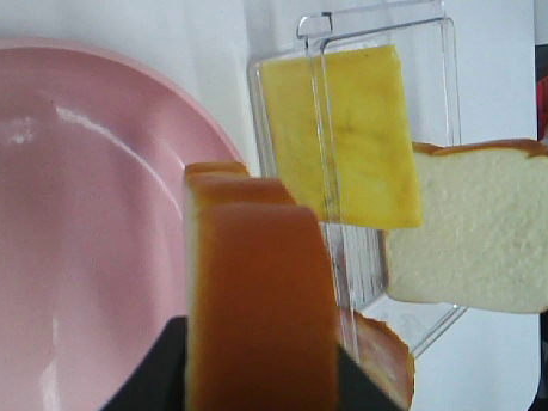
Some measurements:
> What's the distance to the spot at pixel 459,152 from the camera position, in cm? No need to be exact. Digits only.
36
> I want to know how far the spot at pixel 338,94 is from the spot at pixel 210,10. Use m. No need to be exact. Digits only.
0.08
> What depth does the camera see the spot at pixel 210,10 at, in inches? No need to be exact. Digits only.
11
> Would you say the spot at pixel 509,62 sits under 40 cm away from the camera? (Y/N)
N
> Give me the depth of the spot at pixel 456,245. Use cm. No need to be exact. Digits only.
37
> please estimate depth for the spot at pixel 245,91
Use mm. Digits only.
303
